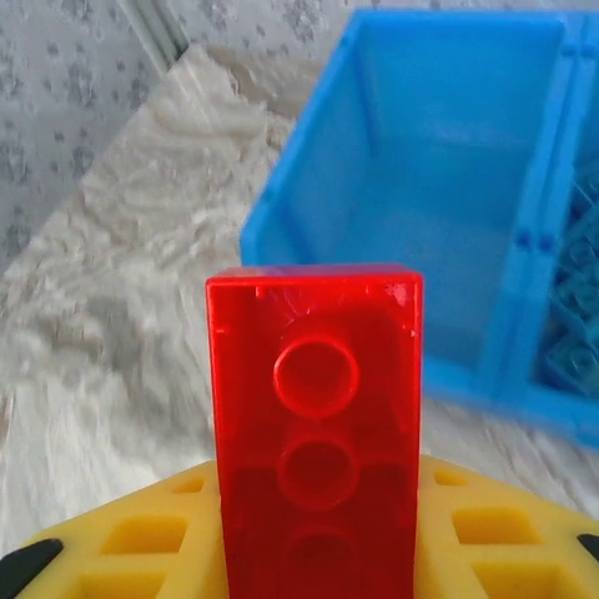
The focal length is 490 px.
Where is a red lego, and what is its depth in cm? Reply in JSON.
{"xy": [317, 343], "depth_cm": 7.1}
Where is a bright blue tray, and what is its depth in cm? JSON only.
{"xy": [444, 130], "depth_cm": 39.9}
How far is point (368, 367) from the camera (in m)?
0.072
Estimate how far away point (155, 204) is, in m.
0.464
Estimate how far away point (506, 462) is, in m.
0.293
